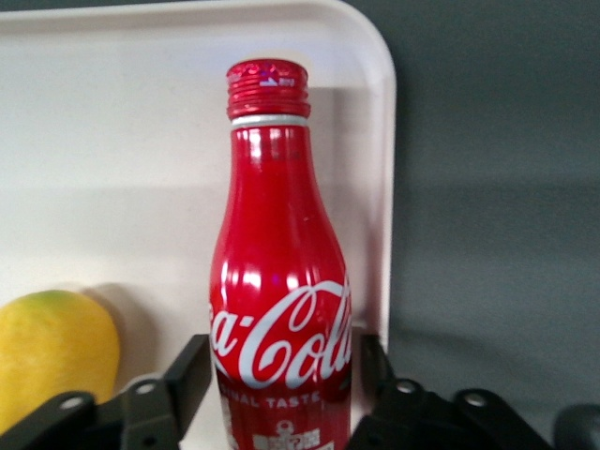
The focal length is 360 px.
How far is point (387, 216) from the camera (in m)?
0.15
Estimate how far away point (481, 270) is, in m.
0.16
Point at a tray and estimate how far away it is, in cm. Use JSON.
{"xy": [115, 124], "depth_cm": 16.3}
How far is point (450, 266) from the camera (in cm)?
15.7
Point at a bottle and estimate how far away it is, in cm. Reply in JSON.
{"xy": [279, 290], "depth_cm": 11.1}
